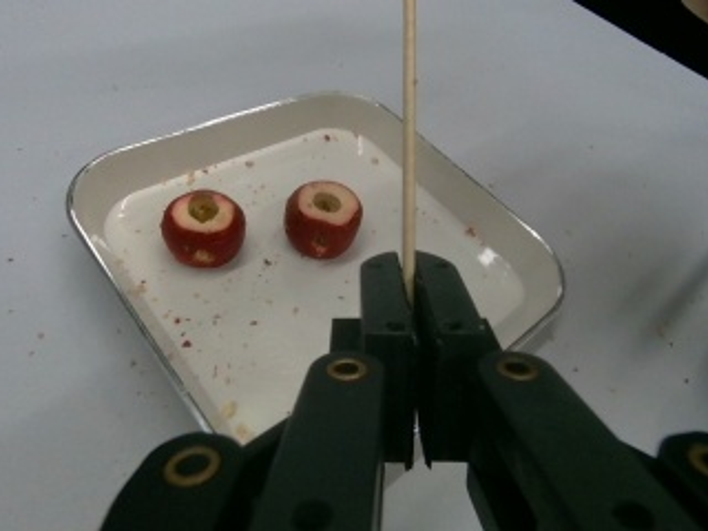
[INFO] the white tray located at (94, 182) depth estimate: 0.177 meters
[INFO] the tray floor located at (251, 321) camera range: 0.168 meters
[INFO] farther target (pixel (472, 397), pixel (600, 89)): pixel (600, 89)
